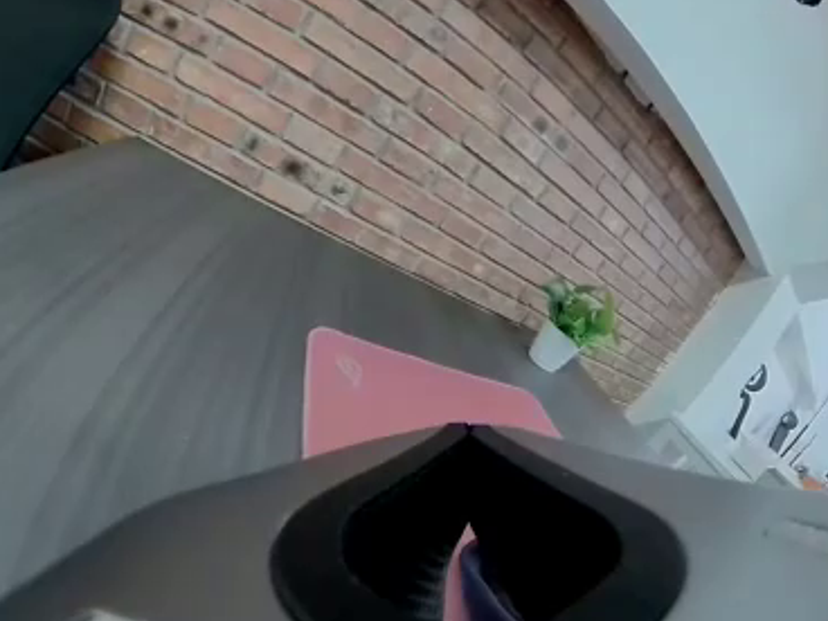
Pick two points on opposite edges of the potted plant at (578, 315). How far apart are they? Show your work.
Real size ≈ 17.1 cm
Edge pixels: (569, 361), (584, 286)
Size in pixels = √((584 - 569)² + (361 - 286)²) = 76 px
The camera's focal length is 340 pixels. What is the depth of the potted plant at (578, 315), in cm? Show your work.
Depth = focal length × real size / size in pixels = 340 × 17.1 / 76 = 76.5 cm
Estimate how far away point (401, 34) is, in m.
0.553
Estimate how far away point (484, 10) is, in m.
0.573
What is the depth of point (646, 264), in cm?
99.7
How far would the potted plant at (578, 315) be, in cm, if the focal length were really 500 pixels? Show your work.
Depth = focal length × real size / size in pixels = 500 × 17.1 / 76 = 112.5 cm
